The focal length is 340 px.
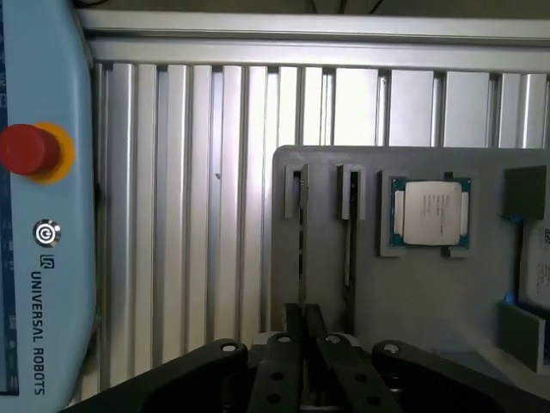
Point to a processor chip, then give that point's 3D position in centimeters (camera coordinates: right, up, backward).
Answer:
(430,214), at (10.3, -0.3, -22.2)

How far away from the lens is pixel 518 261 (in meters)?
0.235

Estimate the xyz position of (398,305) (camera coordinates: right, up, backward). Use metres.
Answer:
(0.088, -0.067, -0.238)

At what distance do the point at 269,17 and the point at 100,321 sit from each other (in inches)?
10.01

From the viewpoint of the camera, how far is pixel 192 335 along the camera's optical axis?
251mm

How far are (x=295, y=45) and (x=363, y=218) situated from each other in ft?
0.443

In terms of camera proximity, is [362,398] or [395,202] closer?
[362,398]

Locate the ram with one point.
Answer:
(302, 249)

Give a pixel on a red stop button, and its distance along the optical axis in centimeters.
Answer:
(26,150), 18.6 centimeters

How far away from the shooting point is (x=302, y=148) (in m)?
0.237

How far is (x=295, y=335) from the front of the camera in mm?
114

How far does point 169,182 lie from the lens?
0.812 ft

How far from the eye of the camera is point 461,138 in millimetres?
240

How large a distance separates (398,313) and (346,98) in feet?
0.516

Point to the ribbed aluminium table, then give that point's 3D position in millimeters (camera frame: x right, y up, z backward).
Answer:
[198, 216], at (-56, -4, -249)

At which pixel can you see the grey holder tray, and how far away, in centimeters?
[447, 292], 23.7 centimeters

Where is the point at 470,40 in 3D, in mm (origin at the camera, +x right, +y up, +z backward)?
(140, 121, -240)

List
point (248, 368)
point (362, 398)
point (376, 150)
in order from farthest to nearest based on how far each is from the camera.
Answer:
point (376, 150) > point (248, 368) > point (362, 398)

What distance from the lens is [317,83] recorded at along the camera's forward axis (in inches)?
9.54

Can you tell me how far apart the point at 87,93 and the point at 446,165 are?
0.242 meters

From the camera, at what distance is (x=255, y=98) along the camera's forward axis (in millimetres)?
244
